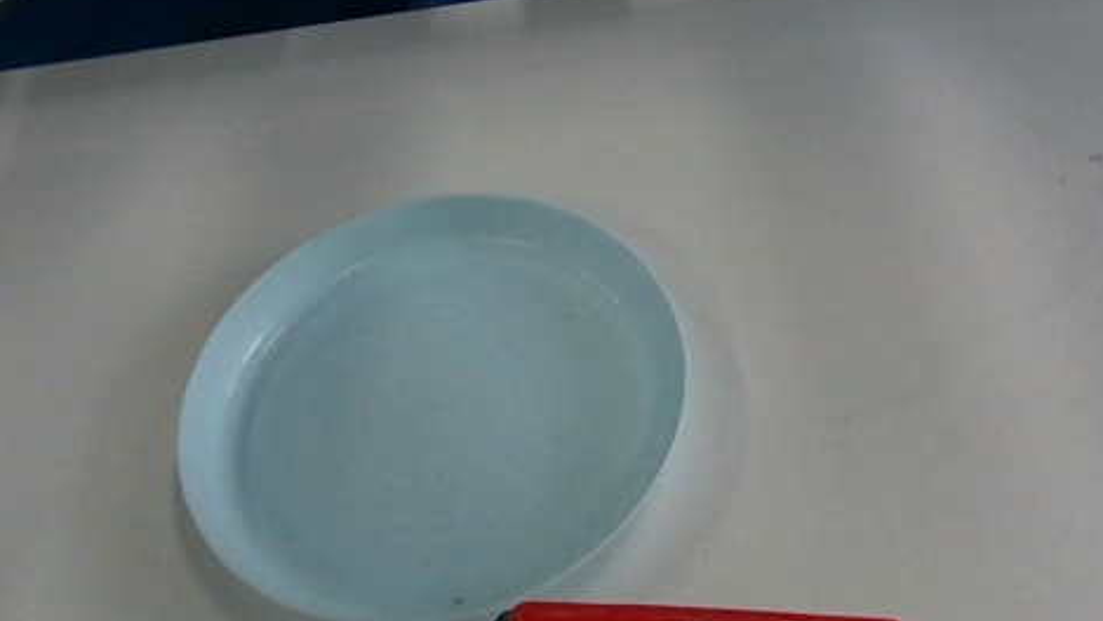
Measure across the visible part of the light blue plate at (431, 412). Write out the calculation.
Actual size ≈ 18.4 cm
Edge pixels: (200, 528), (665, 296)
Size in pixels = sqrt((665 - 200)^2 + (528 - 296)^2) = 520 px
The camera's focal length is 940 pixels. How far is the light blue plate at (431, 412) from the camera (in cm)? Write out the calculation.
Distance = focal length * actual size / size in pixels = 940 * 18.4 / 520 = 33.3 cm
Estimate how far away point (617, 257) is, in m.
0.363
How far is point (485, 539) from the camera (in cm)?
31.6
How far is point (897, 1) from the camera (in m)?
0.457
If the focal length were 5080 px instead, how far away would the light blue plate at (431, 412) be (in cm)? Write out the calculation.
Distance = focal length * actual size / size in pixels = 5080 * 18.4 / 520 = 179.8 cm
